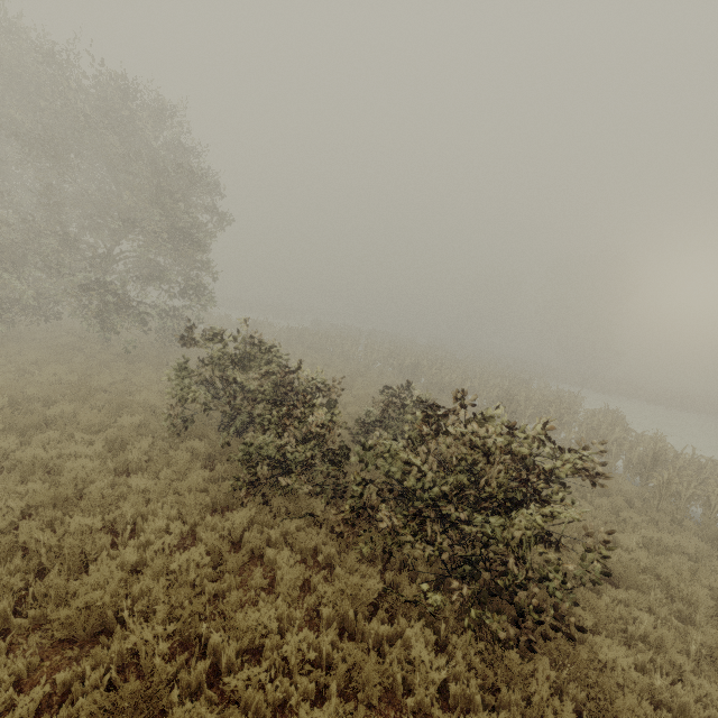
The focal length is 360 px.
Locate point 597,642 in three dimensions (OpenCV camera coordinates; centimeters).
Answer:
(384, 457, 579)

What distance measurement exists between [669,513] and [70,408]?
1770cm

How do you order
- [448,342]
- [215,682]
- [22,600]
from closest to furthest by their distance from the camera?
[215,682], [22,600], [448,342]

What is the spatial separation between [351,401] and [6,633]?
1285 centimetres

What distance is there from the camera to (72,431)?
30.2 feet

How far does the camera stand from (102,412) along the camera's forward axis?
999cm

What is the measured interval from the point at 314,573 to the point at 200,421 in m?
6.96

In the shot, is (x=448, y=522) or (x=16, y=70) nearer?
(x=448, y=522)

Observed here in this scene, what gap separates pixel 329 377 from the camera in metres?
20.9

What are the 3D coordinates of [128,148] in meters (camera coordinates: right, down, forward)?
(-10.40, -9.48, 16.19)

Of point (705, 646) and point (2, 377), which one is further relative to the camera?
point (2, 377)

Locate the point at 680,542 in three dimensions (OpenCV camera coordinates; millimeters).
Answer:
(8163, 4658, 9117)

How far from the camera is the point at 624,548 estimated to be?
347 inches

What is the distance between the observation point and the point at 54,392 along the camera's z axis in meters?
11.4

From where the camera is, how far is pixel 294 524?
7.05 meters

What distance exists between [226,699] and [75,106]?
60.6 feet

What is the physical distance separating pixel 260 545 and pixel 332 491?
2.40 metres

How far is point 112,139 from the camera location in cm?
1523

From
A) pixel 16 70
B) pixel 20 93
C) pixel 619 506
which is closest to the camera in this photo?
pixel 619 506

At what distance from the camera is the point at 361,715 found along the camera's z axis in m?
4.03

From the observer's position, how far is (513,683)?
488cm

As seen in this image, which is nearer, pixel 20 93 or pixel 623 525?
pixel 623 525

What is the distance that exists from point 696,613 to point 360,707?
7.27m
